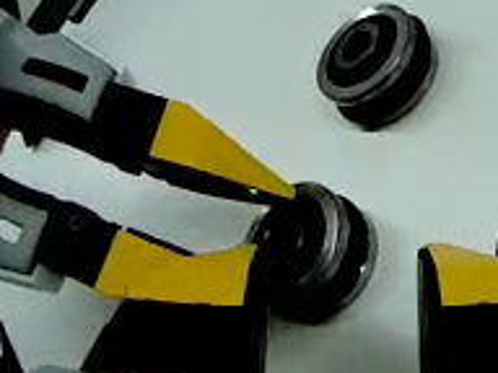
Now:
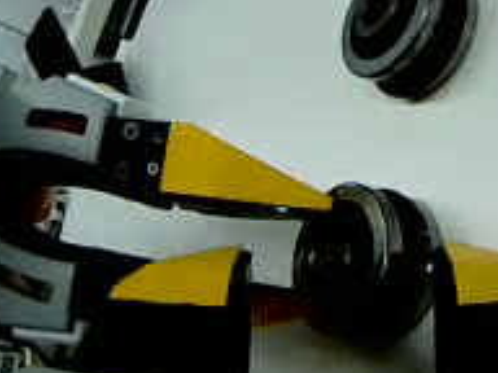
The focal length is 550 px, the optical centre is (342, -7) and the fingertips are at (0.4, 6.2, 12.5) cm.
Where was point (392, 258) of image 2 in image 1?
[338, 253]
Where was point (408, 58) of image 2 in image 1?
[376, 92]
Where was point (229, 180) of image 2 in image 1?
[212, 158]
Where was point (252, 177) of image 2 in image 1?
[233, 160]
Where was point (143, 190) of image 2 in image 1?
[123, 152]
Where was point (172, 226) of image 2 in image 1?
[131, 191]
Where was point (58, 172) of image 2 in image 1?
[40, 119]
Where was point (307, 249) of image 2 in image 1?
[265, 228]
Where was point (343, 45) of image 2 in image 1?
[319, 71]
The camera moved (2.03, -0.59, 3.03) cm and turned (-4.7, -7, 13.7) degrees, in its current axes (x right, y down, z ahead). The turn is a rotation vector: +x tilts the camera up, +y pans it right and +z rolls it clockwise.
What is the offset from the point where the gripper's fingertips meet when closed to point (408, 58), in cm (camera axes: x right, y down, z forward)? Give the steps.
Match in image 1: (376, 92)
Lens distortion: small
Without the rotation = (376, 92) rotated by (4.7, 7, -13.7) degrees = (460, 29)
Parallax in x = 460 - 408 = 52 px
Pixels from centre = 460 - 342 = 118 px
Depth = (focal length * move right - pixels from centre * move ahead) / parallax = (550 * 2.03 - 118 * 3.03) / 52 = (1116.5 - 357.54) / 52 = 758.96 / 52 = 14.6 cm
Right of the camera = (x - centre x) * depth / focal length = (408 - 342) * 14.6 / 550 = 1.8 cm
Down from the camera = (y - centre y) * depth / focal length = (58 - (-7)) * 14.6 / 550 = 1.7 cm
From the fingertips = (right, down, depth) - fingertips = (1.8, 1.7, 14.6) - (0.4, 6.2, 12.5) = (1.4, -4.5, 2.1) cm
Is that point where the fingertips would close? no
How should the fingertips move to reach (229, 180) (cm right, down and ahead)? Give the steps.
Match in image 1: (212, 158)
Lens distortion: significant, but it mostly cancels in the depth
Without the rotation = (212, 158) rotated by (4.7, 7, -13.7) degrees = (318, 125)
Parallax in x = 318 - 229 = 89 px
Pixels from centre = 318 - 342 = -24 px
Depth = (focal length * move right - pixels from centre * move ahead) / parallax = (550 * 2.03 - (-24) * 3.03) / 89 = (1116.5 - (-72.72)) / 89 = 1189.22 / 89 = 13.4 cm
Right of the camera: about -2.9 cm
Down from the camera: about 4.8 cm
From the fingertips = (right, down, depth) - fingertips = (-2.9, 4.8, 13.4) - (0.4, 6.2, 12.5) = (-3.3, -1.4, 0.9) cm
Is that point where the fingertips would close? maybe
